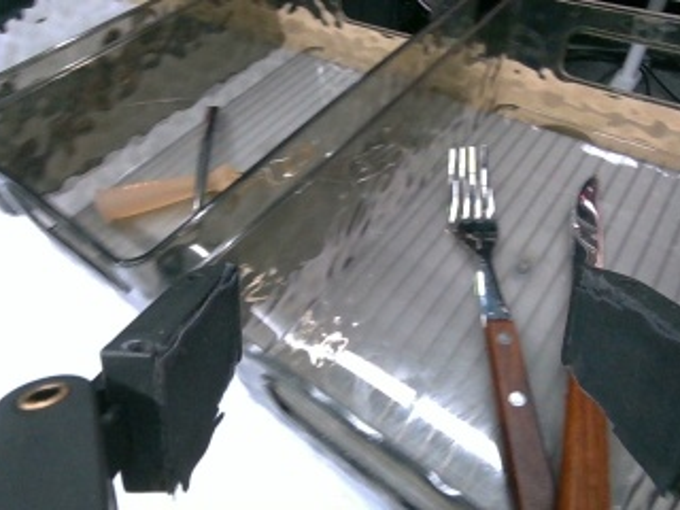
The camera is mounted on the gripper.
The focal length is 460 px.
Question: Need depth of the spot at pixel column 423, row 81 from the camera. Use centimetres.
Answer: Around 22.3 centimetres

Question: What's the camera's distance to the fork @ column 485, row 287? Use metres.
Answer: Around 0.220 metres

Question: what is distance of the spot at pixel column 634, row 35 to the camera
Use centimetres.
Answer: Around 24.0 centimetres

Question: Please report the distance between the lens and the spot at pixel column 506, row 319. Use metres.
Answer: Around 0.202 metres

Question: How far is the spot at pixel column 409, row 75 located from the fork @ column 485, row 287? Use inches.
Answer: Around 4.7 inches

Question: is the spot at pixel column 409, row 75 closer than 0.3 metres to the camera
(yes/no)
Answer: Yes

